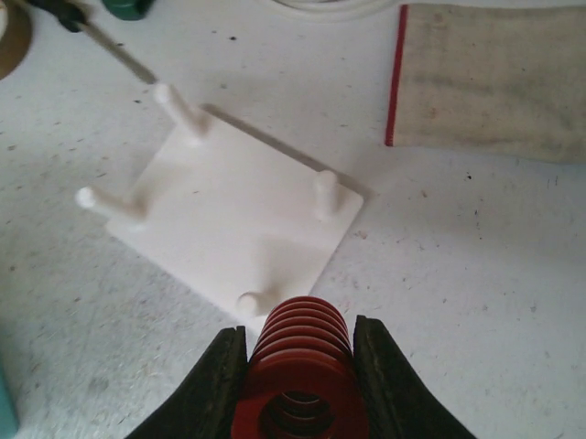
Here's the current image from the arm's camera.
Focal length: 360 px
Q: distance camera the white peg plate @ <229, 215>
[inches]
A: 10.3 in.
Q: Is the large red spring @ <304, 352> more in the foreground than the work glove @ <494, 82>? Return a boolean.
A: True
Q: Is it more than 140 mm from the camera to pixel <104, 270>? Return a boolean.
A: True
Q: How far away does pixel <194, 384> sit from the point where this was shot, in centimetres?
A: 6.2 cm.
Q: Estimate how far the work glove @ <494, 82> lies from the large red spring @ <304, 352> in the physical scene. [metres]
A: 0.268 m.
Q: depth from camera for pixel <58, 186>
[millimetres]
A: 295 mm.
